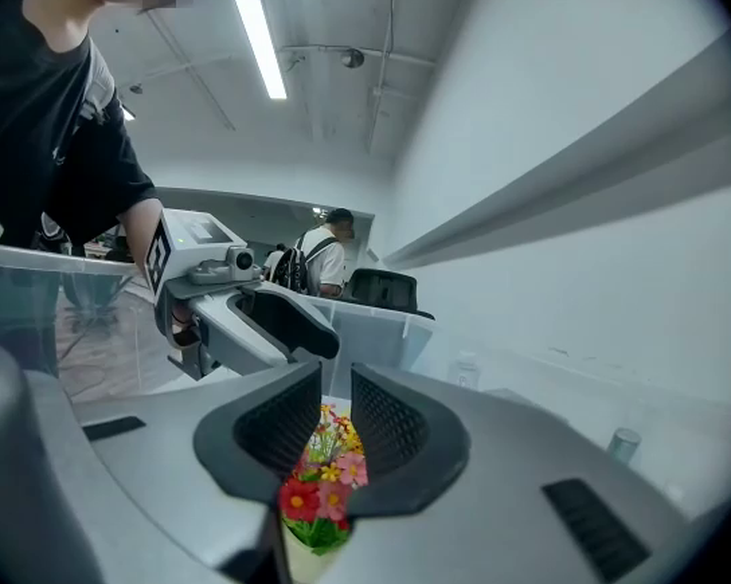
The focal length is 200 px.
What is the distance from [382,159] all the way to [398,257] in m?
1.678

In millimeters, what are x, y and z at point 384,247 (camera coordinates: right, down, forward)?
(260, -573, 2611)

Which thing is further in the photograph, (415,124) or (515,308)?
(415,124)

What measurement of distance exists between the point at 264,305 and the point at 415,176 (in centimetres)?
186.6

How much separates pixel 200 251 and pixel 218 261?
25 mm

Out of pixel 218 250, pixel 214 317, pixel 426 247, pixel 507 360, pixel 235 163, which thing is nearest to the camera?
pixel 214 317

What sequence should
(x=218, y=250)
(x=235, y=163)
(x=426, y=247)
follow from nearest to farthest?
(x=218, y=250), (x=426, y=247), (x=235, y=163)

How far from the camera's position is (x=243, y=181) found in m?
2.547

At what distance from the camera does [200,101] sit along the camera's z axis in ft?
5.424

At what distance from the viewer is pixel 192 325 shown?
149mm

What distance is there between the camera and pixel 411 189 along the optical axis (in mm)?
1731

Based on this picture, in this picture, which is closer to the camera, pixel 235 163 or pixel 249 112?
pixel 249 112

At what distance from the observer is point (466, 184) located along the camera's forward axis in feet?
2.736

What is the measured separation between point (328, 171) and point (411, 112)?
56.17 inches

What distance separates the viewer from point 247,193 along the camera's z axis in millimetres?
2579

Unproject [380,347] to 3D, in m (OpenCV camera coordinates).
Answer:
(0.029, 0.099, 0.367)

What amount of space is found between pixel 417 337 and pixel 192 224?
363 millimetres

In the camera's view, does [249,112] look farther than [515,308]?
Yes

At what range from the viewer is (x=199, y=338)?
5.87 inches

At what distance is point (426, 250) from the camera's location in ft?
5.417

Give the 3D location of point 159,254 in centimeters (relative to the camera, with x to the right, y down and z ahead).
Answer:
(-17.5, -2.7, 12.0)

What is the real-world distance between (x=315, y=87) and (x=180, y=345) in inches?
105.62

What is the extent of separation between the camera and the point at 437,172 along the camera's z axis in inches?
46.50
